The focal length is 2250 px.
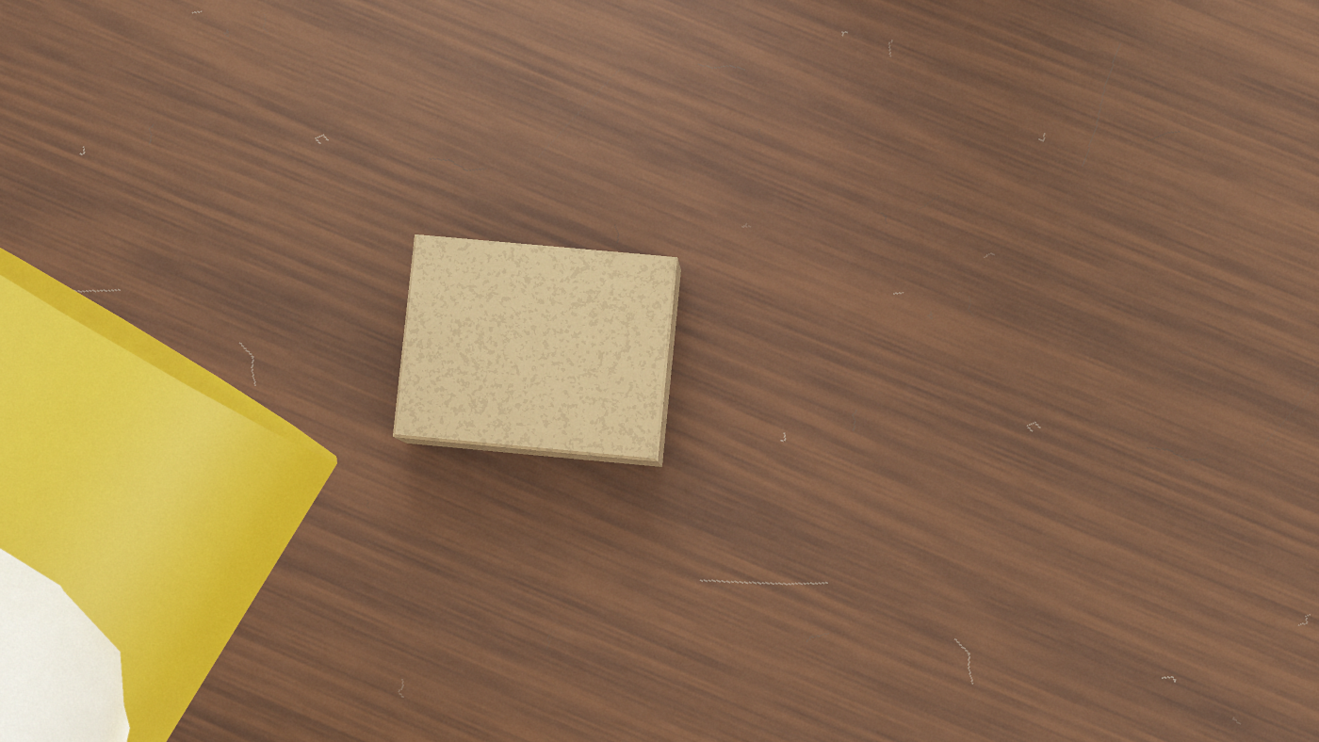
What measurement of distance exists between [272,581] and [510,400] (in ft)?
0.307

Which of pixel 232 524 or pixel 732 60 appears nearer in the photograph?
pixel 232 524

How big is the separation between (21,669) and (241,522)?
0.179 ft

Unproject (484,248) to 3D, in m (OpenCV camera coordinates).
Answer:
(-0.050, -0.035, 0.650)

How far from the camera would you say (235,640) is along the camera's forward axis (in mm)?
668

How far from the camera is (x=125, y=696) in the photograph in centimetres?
39.2

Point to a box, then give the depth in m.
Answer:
(538, 350), 0.646 m

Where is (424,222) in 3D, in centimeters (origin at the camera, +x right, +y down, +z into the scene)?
(-7.1, -4.5, 67.8)

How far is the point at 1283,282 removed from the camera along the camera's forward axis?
0.663 meters

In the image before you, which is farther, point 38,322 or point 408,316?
point 408,316

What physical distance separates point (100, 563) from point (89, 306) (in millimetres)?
80

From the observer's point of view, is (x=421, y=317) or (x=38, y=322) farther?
(x=421, y=317)

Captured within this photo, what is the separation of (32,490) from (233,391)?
0.275ft

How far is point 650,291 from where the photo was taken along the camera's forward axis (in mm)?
646

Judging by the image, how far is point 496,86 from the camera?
2.237 ft

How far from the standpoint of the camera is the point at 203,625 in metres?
0.404

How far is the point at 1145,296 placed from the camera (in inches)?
26.18

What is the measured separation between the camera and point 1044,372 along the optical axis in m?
0.664
